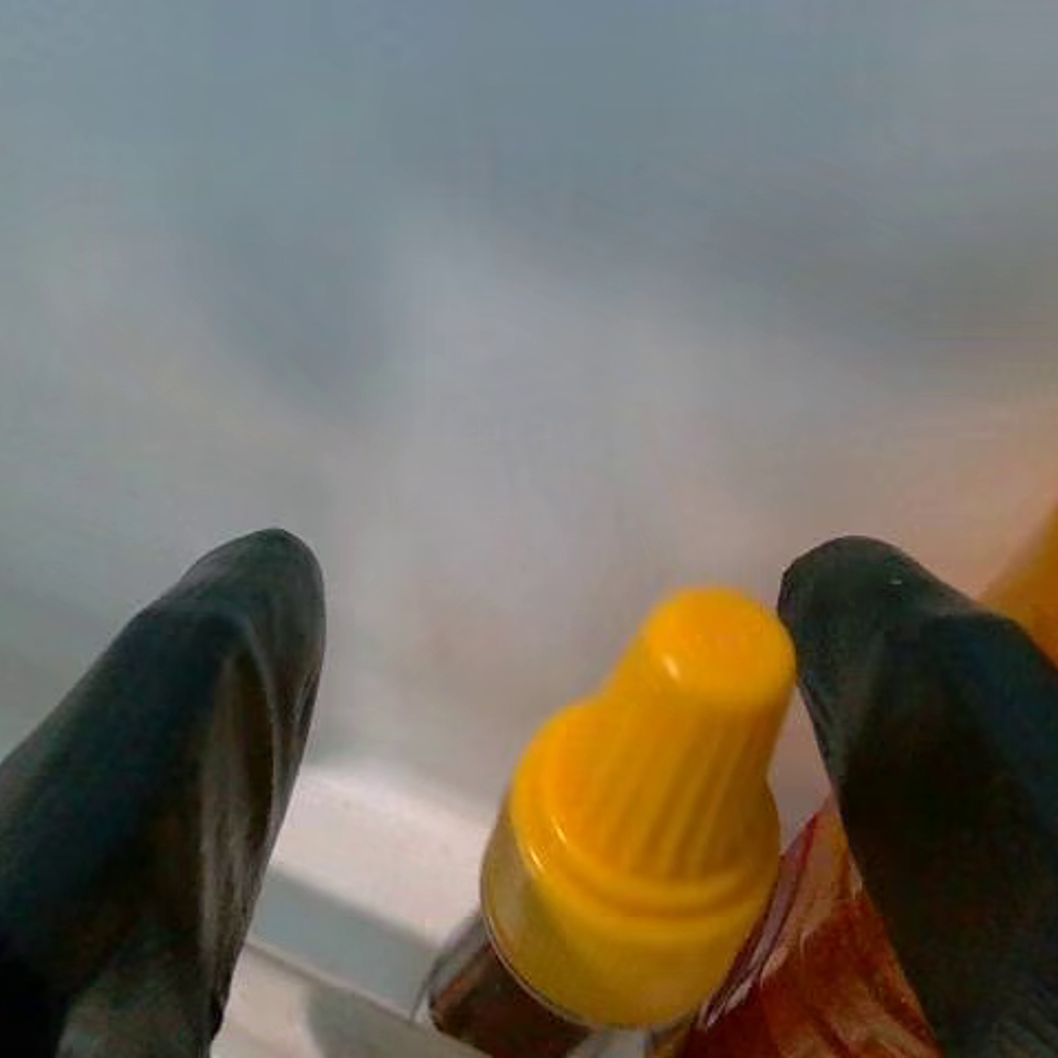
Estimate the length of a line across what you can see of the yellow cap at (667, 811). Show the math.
Actual span ≈ 2.6 cm
Endpoints: (520, 760), (778, 849)
Apparent span = √((778 - 520)² + (849 - 760)²) = 273 px
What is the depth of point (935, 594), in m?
0.078
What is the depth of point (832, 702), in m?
0.083
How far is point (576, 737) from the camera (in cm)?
8.0
